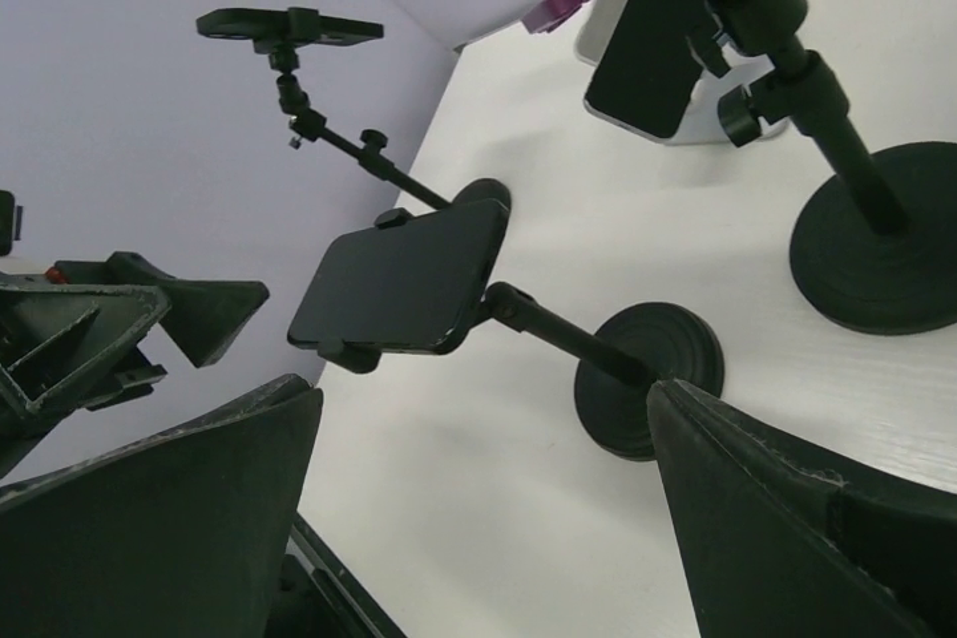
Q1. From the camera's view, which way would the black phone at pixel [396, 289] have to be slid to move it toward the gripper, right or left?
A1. right

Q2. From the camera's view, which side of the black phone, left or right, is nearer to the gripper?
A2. right

